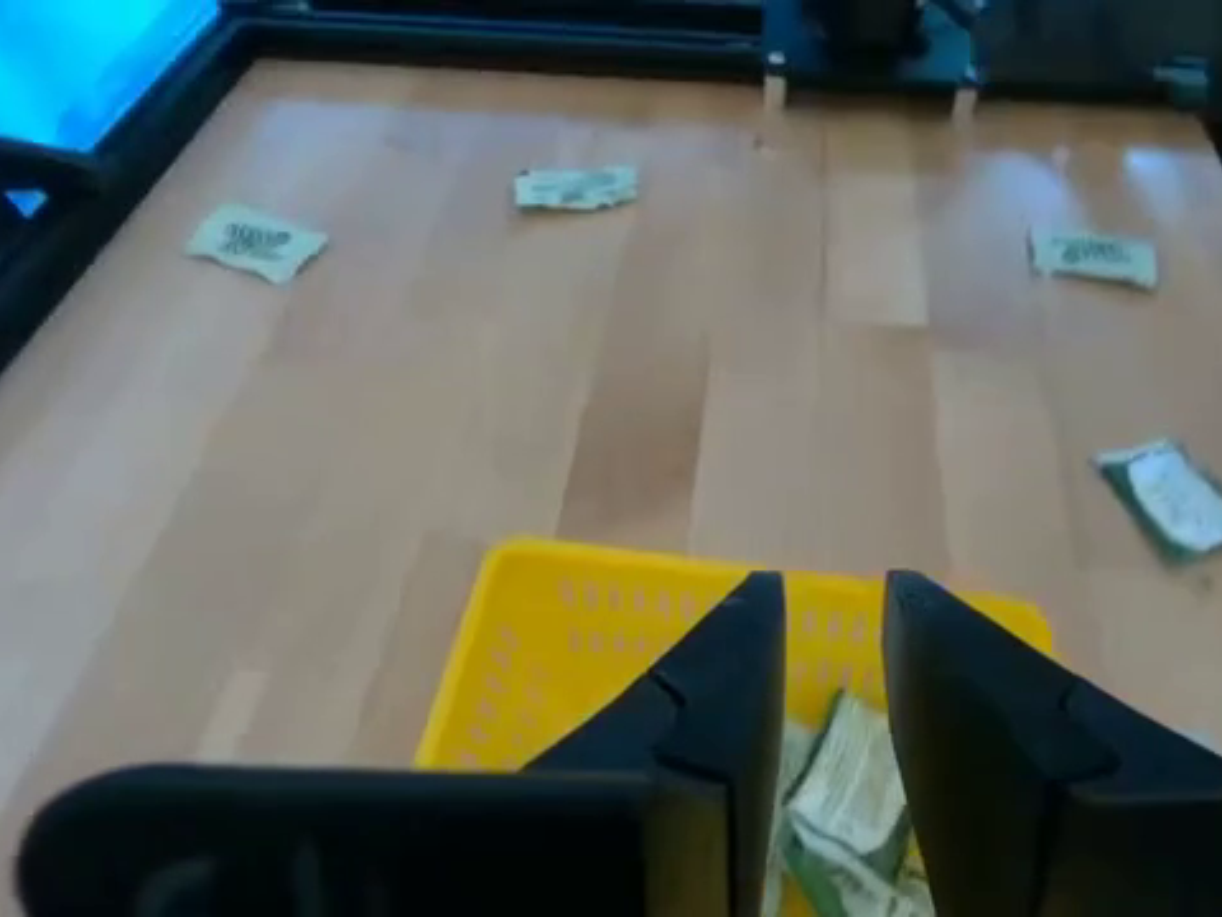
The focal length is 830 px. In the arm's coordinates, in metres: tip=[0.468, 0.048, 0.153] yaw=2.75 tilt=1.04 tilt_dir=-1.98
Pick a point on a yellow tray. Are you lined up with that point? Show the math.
Yellow tray: at (581, 610)
Spot straight below the gripper: (749, 886)
Error right in the image ≈ -0.051 m
Error up in the image ≈ 0.066 m
Image right, in the arm's axes = (cos(yaw), sin(yaw)) = (cos(2.75), sin(2.75)) = (-0.924, 0.382)
Image up, in the arm's axes = (-sin(yaw), cos(yaw)) = (-0.382, -0.924)
Move = error right × image right + error up × image up = -0.051 × (-0.924, 0.382) + 0.066 × (-0.382, -0.924) = (0.022, -0.080) m
Goal = tip + move = (0.468, 0.048) + (0.022, -0.080) = (0.490, -0.032) m
Length of the move = √(0.022² + (-0.080)²) = 0.083 m
Lined up (within 0.02 m)? 0.083 ≥ 0.02, so no
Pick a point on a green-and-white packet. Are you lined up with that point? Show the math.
Green-and-white packet: at (248, 240)
Spot straight below the gripper: (749, 886)
Error right in the image ≈ -0.237 m
Error up in the image ≈ 0.273 m
Image right, in the arm's axes = (cos(yaw), sin(yaw)) = (cos(2.75), sin(2.75)) = (-0.924, 0.382)
Image up, in the arm's axes = (-sin(yaw), cos(yaw)) = (-0.382, -0.924)
Move = error right × image right + error up × image up = -0.237 × (-0.924, 0.382) + 0.273 × (-0.382, -0.924) = (0.115, -0.343) m
Goal = tip + move = (0.468, 0.048) + (0.115, -0.343) = (0.583, -0.295) m
Length of the move = √(0.115² + (-0.343)²) = 0.362 m
Lined up (within 0.02 m)? 0.362 ≥ 0.02, so no
